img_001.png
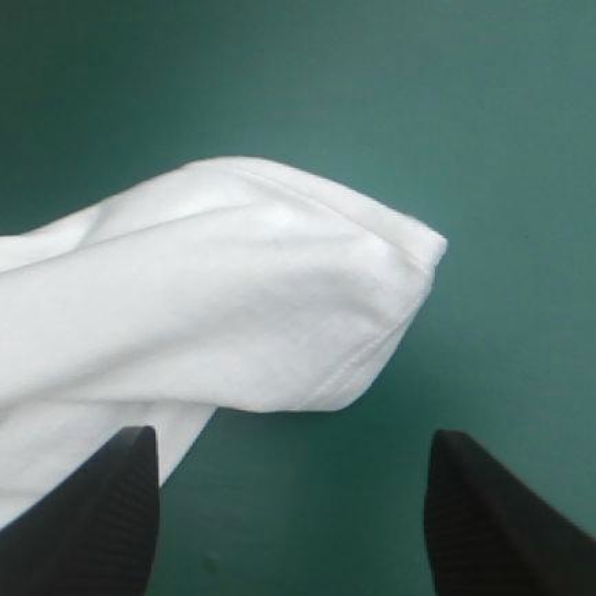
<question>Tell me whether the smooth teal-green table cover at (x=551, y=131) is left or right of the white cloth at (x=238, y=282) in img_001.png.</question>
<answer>right</answer>
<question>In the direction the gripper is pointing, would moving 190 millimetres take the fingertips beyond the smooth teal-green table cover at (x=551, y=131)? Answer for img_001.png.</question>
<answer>yep</answer>
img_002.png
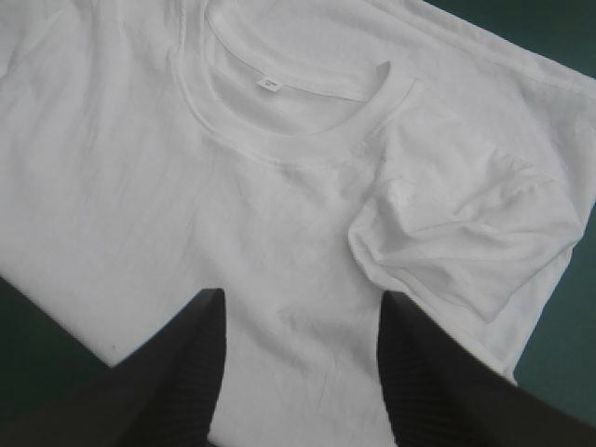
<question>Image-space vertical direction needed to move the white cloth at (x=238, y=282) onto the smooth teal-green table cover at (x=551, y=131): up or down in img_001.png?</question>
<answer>up</answer>
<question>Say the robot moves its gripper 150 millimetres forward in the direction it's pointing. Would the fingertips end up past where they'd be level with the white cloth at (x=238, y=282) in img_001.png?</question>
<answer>yep</answer>
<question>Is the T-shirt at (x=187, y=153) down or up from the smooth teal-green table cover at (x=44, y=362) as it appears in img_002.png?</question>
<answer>up</answer>
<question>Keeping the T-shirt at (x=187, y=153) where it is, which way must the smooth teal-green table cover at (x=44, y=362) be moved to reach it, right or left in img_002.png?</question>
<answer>right</answer>
